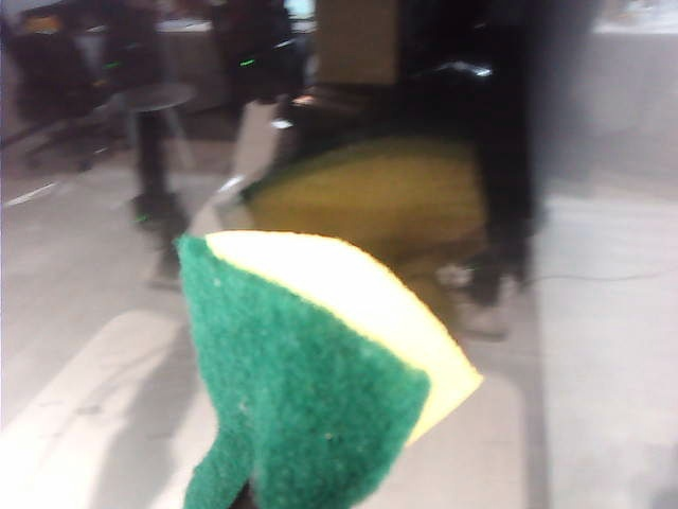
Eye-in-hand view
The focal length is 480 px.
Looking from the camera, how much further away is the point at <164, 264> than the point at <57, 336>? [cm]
14.4
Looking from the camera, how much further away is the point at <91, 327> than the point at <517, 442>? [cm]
22.7
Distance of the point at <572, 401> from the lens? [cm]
70.5
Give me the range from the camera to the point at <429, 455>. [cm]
64.6
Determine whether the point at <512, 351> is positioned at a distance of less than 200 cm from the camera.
yes
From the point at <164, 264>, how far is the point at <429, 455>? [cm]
66.1
